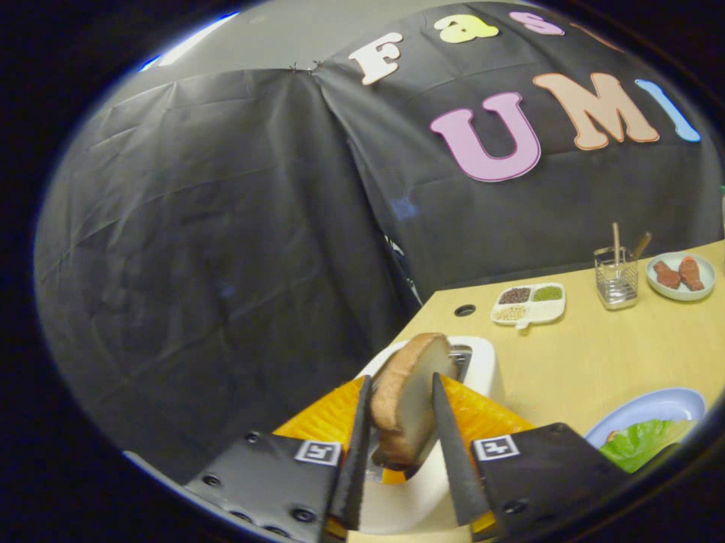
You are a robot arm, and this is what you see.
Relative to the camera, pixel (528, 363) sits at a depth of 30.1 centimetres.
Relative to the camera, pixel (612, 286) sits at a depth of 28.2 centimetres.
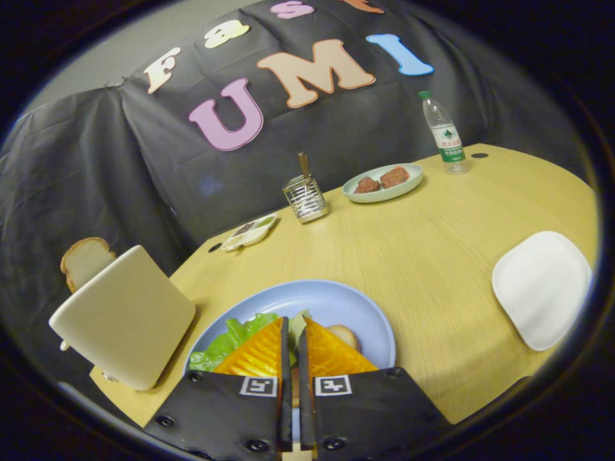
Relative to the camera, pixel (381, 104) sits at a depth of 59.5 centimetres.
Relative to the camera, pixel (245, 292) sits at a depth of 31.1 centimetres.
